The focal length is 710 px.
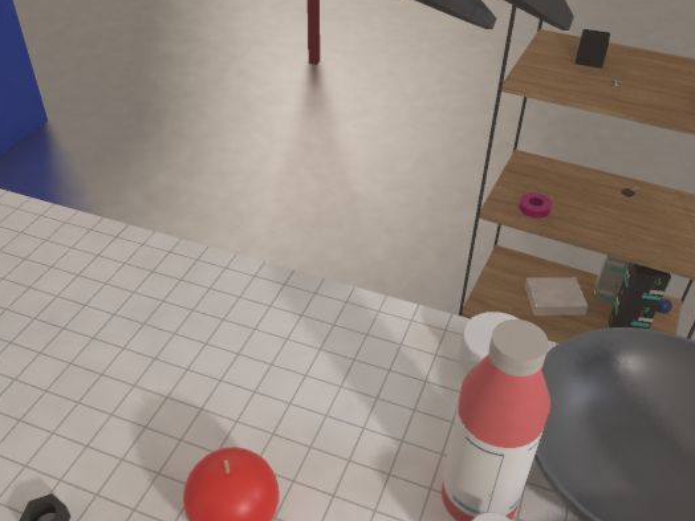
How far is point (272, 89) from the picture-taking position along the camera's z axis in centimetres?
272.1

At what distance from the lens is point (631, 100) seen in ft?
4.50

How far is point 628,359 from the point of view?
0.55 m

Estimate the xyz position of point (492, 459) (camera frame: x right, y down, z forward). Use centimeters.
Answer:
(8.5, 11.6, 41.7)

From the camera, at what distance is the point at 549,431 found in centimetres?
51.0

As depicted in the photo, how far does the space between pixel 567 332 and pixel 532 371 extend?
146.4 cm

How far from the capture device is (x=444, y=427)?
0.53m

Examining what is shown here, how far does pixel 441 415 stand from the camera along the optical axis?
0.54 metres

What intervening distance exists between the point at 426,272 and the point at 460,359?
4.534 ft

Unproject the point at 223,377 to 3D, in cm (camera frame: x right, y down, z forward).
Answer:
(-9.8, 9.2, 56.3)

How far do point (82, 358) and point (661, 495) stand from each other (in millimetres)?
444

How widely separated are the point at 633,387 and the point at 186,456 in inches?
13.28

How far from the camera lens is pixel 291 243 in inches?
79.98

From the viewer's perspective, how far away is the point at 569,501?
1.426 feet

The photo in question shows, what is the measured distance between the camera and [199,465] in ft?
1.46

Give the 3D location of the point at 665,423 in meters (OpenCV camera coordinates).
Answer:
(0.235, 0.121, 0.532)
